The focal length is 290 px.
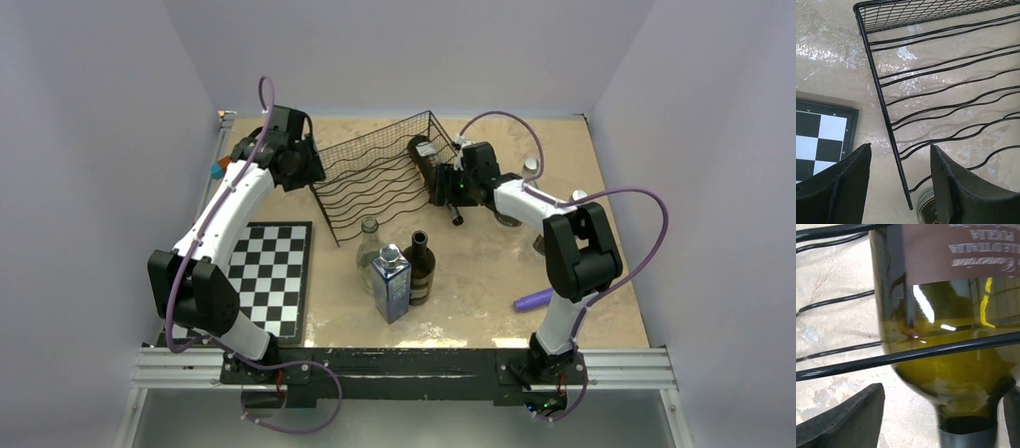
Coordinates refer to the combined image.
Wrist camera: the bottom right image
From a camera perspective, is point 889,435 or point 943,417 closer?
point 943,417

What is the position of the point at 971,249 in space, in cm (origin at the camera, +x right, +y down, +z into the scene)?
(2.2, -2.9, 9.7)

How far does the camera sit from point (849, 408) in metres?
0.107

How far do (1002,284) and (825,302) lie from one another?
0.176m

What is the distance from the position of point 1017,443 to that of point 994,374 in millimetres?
39

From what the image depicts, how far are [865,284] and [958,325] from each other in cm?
14.0

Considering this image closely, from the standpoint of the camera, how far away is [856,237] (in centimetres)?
22.1

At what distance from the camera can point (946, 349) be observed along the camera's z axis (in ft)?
0.307

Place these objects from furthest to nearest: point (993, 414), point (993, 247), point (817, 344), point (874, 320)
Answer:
point (817, 344)
point (874, 320)
point (993, 414)
point (993, 247)

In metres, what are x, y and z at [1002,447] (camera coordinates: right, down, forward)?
(0.067, 0.079, 0.190)

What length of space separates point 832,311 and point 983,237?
6.64 inches

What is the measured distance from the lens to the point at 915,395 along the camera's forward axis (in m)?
0.217

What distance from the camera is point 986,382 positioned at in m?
0.104

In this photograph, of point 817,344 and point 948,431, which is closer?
point 948,431

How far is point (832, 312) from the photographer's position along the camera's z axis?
0.241m

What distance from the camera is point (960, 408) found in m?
0.111

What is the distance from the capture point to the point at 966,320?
0.316 feet
